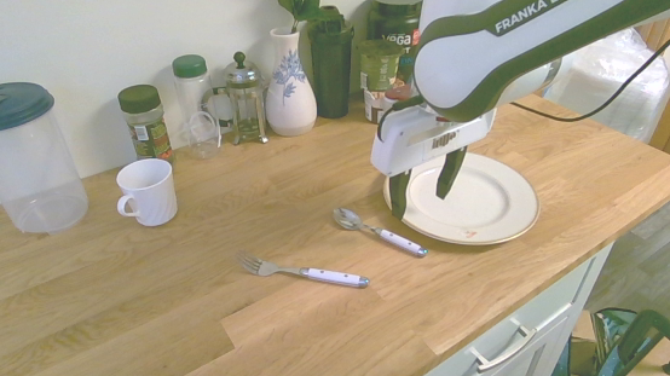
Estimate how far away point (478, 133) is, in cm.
66.7
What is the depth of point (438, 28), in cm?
43.2
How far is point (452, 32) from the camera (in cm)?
41.6
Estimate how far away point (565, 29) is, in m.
0.353
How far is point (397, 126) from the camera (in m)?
0.564
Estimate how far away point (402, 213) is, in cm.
67.7
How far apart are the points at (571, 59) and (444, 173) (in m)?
0.267
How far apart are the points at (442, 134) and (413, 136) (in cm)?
5.2
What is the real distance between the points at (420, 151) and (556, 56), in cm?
25.8
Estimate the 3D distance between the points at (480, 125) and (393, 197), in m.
0.157
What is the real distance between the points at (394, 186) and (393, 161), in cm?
7.5
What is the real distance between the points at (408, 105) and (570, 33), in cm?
23.6
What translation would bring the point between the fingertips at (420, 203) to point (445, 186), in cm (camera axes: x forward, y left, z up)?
0.2, -3.8, 2.5
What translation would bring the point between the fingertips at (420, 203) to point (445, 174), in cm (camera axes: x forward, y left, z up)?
-0.6, -3.7, 4.3
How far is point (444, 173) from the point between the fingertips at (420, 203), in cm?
5.7
